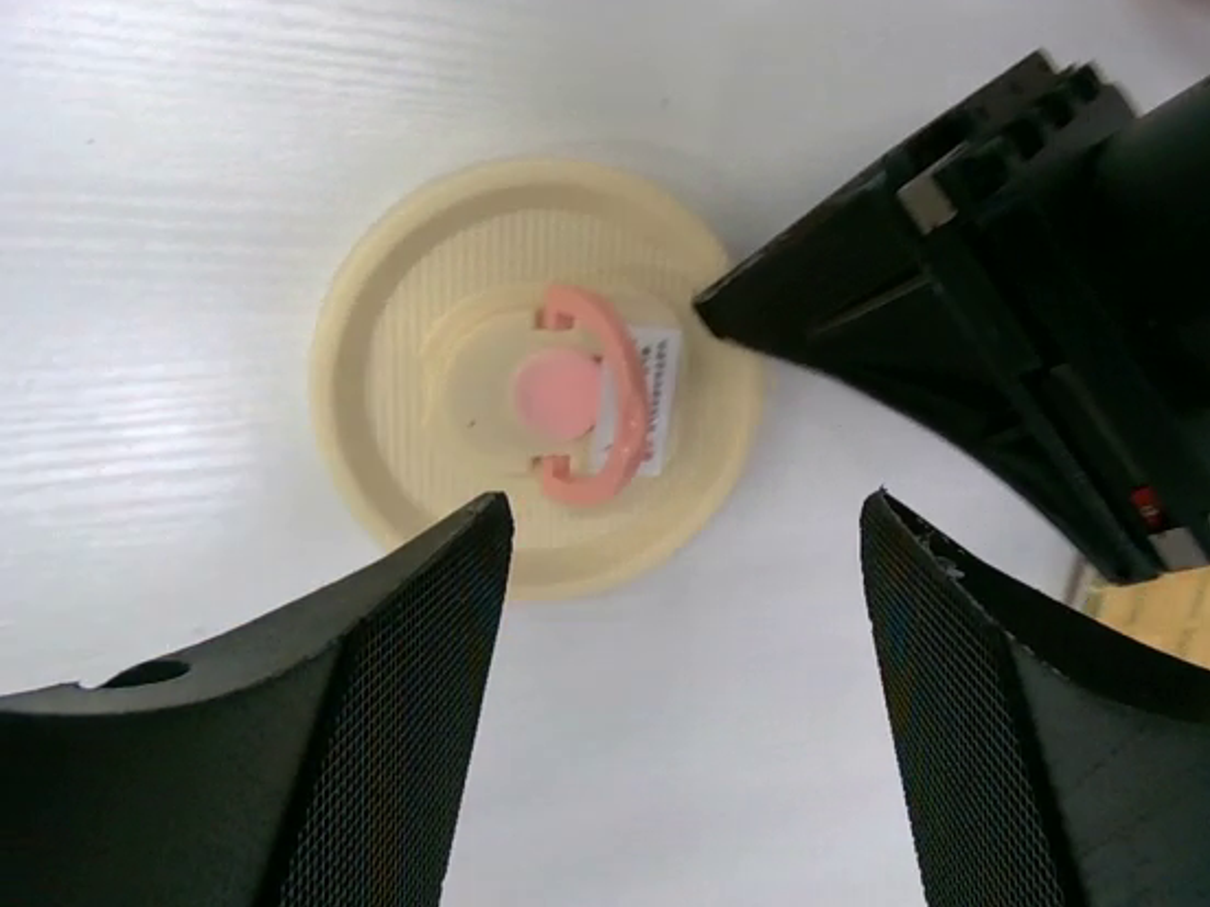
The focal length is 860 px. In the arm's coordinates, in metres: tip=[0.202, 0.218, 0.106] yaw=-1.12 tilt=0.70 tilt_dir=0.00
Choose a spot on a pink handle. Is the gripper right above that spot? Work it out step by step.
Pink handle: pixel (573, 307)
Going straight down, the gripper lands at: (576, 401)
Gap right in the picture: about -0.001 m
Gap up in the picture: about 0.024 m
Picture right, in the arm's axes = (cos(yaw), sin(yaw)) = (cos(-1.12), sin(-1.12)) = (0.436, -0.900)
Picture up, in the arm's axes = (-sin(yaw), cos(yaw)) = (0.900, 0.436)
Move = gap right * picture right + gap up * picture up = -0.001 * (0.436, -0.900) + 0.024 * (0.900, 0.436) = (0.021, 0.011) m
New position = tip + move = (0.202, 0.218) + (0.021, 0.011) = (0.223, 0.229) m
Distance to move = sqrt(0.021^2 + 0.011^2) = 0.024 m
Lined up (within 0.02 m)? 0.024 >= 0.02, so no
